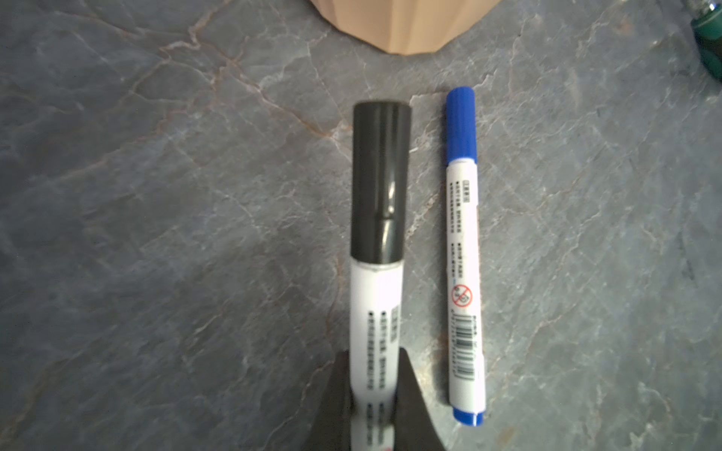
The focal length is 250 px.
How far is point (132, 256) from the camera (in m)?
0.090
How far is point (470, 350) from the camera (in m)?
0.104
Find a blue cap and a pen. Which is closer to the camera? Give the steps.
Blue cap: at (460, 99), depth ≈ 12.2 cm
Pen: at (379, 233), depth ≈ 5.7 cm
Depths: 5.7 < 12.2
Answer: pen
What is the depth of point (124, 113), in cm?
9.5
